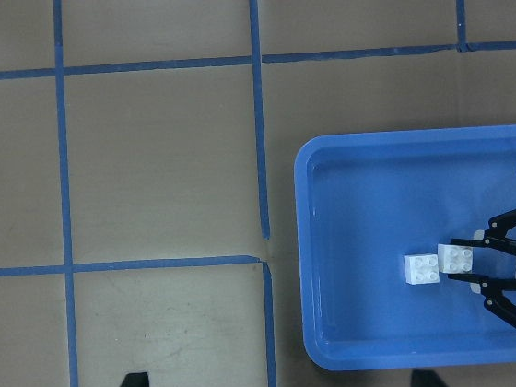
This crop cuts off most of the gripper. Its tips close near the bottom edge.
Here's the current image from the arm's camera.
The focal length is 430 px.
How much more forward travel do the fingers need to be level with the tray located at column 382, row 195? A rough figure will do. 36 centimetres along the approach axis.
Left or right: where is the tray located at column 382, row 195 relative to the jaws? Right for the tray located at column 382, row 195.
